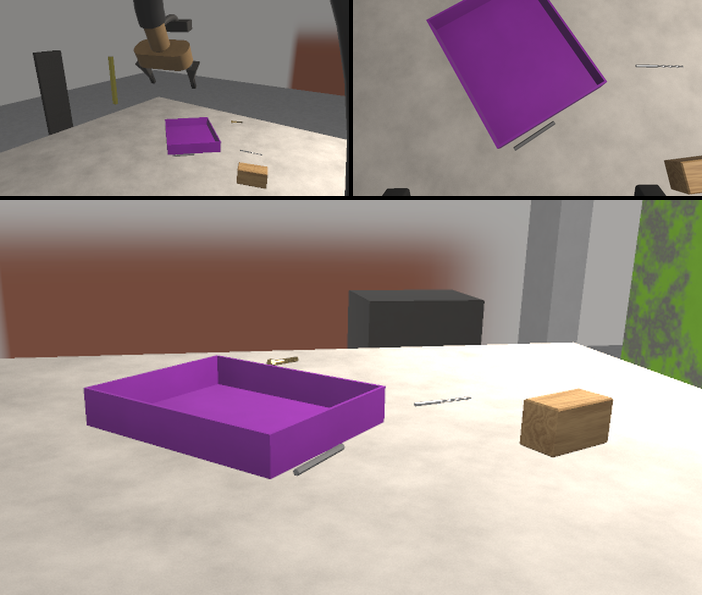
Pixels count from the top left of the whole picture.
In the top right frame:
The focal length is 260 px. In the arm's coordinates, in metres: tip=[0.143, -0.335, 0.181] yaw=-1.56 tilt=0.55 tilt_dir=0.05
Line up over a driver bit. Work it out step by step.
Driver bit: pixel (534, 136)
Where the gripper would land: (526, 163)
Error right in the image ≈ 0.010 m
Error up in the image ≈ 0.032 m
Image right, in the arm's axes = (cos(yaw), sin(yaw)) = (cos(-1.56), sin(-1.56)) = (0.011, -1.000)
Image up, in the arm's axes = (-sin(yaw), cos(yaw)) = (1.000, 0.011)
Move = error right * image right + error up * image up = 0.010 * (0.011, -1.000) + 0.032 * (1.000, 0.011) = (0.032, -0.010) m
New position = tip + move = (0.143, -0.335) + (0.032, -0.010) = (0.175, -0.345) m
Length of the move = sqrt(0.032^2 + (-0.010)^2) = 0.034 m
Lined up already (within 0.02 m)? 0.034 >= 0.02, so no
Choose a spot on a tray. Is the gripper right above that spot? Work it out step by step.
Tray: pixel (514, 56)
Where the gripper would land: (526, 163)
Error right in the image ≈ -0.014 m
Error up in the image ≈ 0.136 m
Image right, in the arm's axes = (cos(yaw), sin(yaw)) = (cos(-1.56), sin(-1.56)) = (0.011, -1.000)
Image up, in the arm's axes = (-sin(yaw), cos(yaw)) = (1.000, 0.011)
Move = error right * image right + error up * image up = -0.014 * (0.011, -1.000) + 0.136 * (1.000, 0.011) = (0.136, 0.015) m
New position = tip + move = (0.143, -0.335) + (0.136, 0.015) = (0.279, -0.320) m
Length of the move = sqrt(0.136^2 + 0.015^2) = 0.137 m
Lined up (within 0.02 m)? 0.137 >= 0.02, so no
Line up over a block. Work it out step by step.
Block: pixel (699, 173)
Where the gripper would land: (526, 163)
Error right in the image ≈ 0.181 m
Error up in the image ≈ -0.010 m
Image right, in the arm's axes = (cos(yaw), sin(yaw)) = (cos(-1.56), sin(-1.56)) = (0.011, -1.000)
Image up, in the arm's axes = (-sin(yaw), cos(yaw)) = (1.000, 0.011)
Move = error right * image right + error up * image up = 0.181 * (0.011, -1.000) + (-0.010) * (1.000, 0.011) = (-0.008, -0.181) m
New position = tip + move = (0.143, -0.335) + (-0.008, -0.181) = (0.135, -0.516) m
Length of the move = sqrt((-0.008)^2 + (-0.181)^2) = 0.181 m
Lined up already (within 0.02 m)? 0.181 >= 0.02, so no
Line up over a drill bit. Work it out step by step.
Drill bit: pixel (656, 66)
Where the gripper would land: (526, 163)
Error right in the image ≈ 0.171 m
Error up in the image ≈ 0.117 m
Image right, in the arm's axes = (cos(yaw), sin(yaw)) = (cos(-1.56), sin(-1.56)) = (0.011, -1.000)
Image up, in the arm's axes = (-sin(yaw), cos(yaw)) = (1.000, 0.011)
Move = error right * image right + error up * image up = 0.171 * (0.011, -1.000) + 0.117 * (1.000, 0.011) = (0.119, -0.170) m
New position = tip + move = (0.143, -0.335) + (0.119, -0.170) = (0.262, -0.505) m
Length of the move = sqrt(0.119^2 + (-0.170)^2) = 0.208 m
Lined up already (within 0.02 m)? 0.208 >= 0.02, so no
